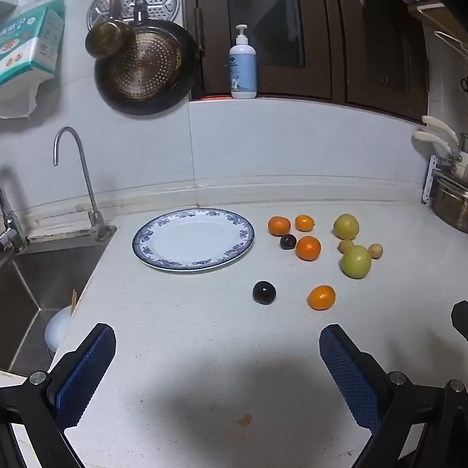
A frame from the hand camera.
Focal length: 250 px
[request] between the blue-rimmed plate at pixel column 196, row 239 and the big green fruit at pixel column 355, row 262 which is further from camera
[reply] The blue-rimmed plate, by depth.
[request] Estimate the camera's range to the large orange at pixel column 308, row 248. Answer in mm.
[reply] Maybe 356 millimeters.
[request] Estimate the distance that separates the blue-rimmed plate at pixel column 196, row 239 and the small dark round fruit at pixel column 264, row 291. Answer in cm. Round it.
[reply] Around 19 centimeters, point to point.
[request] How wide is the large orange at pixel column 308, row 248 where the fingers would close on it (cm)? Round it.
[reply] About 4 centimeters.
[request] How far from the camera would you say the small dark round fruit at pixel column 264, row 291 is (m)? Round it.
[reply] 0.29 meters, roughly.
